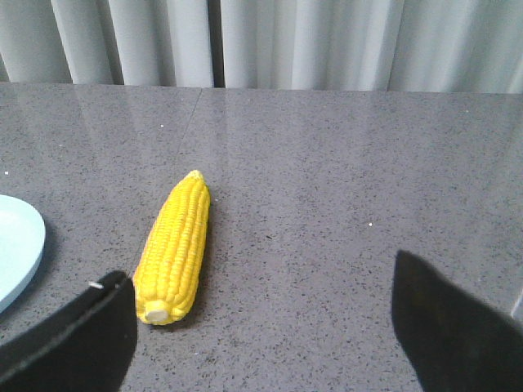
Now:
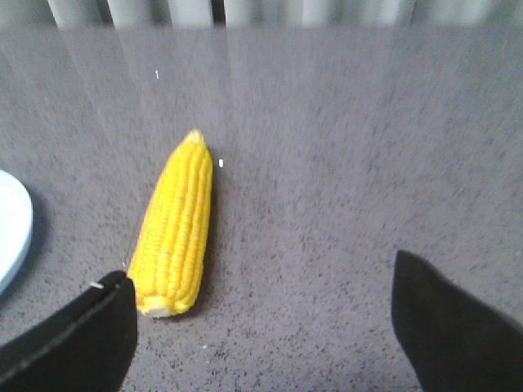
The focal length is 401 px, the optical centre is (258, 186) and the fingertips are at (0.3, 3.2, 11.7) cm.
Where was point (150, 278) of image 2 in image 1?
[152, 282]
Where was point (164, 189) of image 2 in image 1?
[167, 213]
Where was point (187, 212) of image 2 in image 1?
[187, 232]
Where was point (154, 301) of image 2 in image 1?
[153, 305]
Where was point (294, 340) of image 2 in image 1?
[278, 348]
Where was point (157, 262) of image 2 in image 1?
[159, 270]
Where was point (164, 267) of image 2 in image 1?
[165, 274]
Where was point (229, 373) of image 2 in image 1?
[218, 376]
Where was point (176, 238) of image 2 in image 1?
[176, 251]
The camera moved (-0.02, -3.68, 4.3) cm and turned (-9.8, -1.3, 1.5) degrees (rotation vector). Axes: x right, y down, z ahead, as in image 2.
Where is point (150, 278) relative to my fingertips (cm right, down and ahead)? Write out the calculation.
In image 1: (152, 282)
Lens distortion: small
Corrected for the turn = (152, 282) rotated by (9.8, 1.3, -1.5) degrees = (166, 214)
Shift in y = 214 - 278 = -64 px
Pixels from centre = 214 - 186 = 28 px
Depth = (focal length * move down - pixels from centre * move ahead) / shift = (401 * (-3.68) - 28 * 4.3) / (-64) = (-1475.68 - 120.4) / (-64) = -1596.08 / (-64) = 24.9 cm
Right of the camera = (x - centre x) * depth / focal length = (150 - 258) * 24.9 / 401 = -6.7 cm
Down from the camera = (y - centre y) * depth / focal length = (278 - 186) * 24.9 / 401 = 5.7 cm
Offset = (right, down, depth) - fingertips = (-6.7, 5.7, 24.9) - (0.3, 3.2, 11.7) = (-7.0, 2.5, 13.2) cm
Between the fingers? no
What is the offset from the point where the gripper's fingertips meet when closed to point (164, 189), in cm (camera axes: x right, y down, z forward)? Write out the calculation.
In image 1: (167, 213)
Lens distortion: small
Corrected for the turn = (167, 213) rotated by (9.8, 1.3, -1.5) degrees = (176, 147)
Shift in y = 147 - 189 = -42 px
Pixels from centre = 147 - 186 = -39 px
Depth = (focal length * move down - pixels from centre * move ahead) / shift = (401 * (-3.68) - (-39) * 4.3) / (-42) = (-1475.68 - (-167.7)) / (-42) = -1307.98 / (-42) = 31.1 cm
Right of the camera = (x - centre x) * depth / focal length = (164 - 258) * 31.1 / 401 = -7.3 cm
Down from the camera = (y - centre y) * depth / focal length = (189 - 186) * 31.1 / 401 = 0.2 cm
Offset = (right, down, depth) - fingertips = (-7.3, 0.2, 31.1) - (0.3, 3.2, 11.7) = (-7.6, -3.0, 19.4) cm
Between the fingers? no
